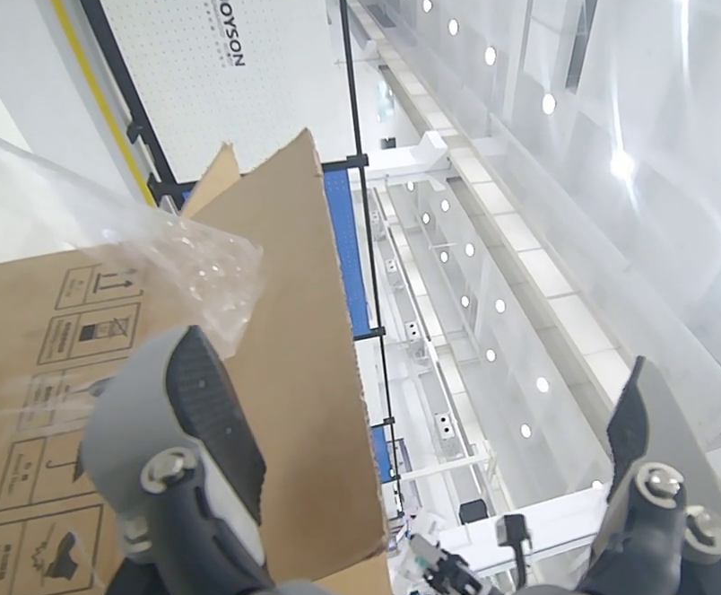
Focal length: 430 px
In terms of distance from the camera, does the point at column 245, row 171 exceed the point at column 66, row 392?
yes
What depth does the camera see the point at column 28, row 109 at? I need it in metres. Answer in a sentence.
The camera is 1.53 meters from the point at column 28, row 109.
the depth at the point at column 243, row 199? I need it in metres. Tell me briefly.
Around 0.26 meters.
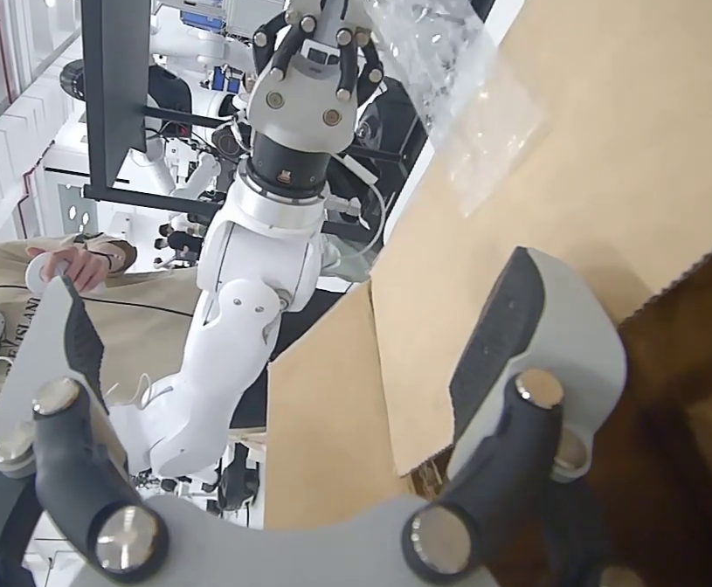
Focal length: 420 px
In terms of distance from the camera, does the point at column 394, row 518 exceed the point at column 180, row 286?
no
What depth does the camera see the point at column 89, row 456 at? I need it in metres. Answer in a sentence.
The camera is 0.07 meters from the point at column 89, row 456.
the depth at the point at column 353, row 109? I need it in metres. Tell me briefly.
Around 0.26 meters.
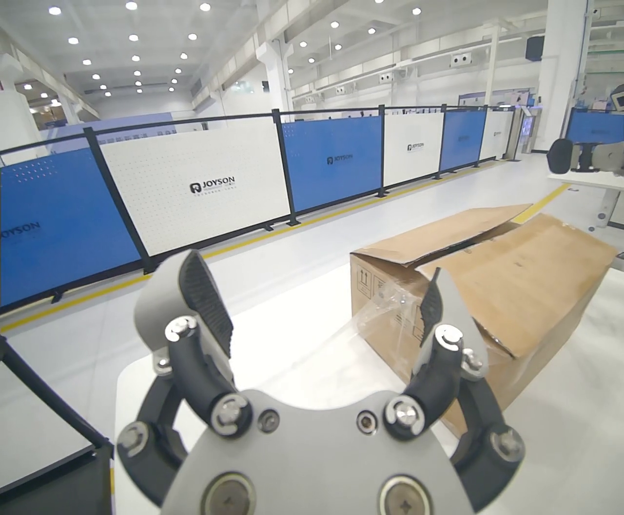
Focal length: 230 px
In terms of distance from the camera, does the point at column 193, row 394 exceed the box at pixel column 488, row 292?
no
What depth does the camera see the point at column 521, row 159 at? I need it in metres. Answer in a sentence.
The camera is 4.29 meters from the point at column 521, row 159.
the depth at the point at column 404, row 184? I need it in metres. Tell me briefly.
Around 3.62 meters.
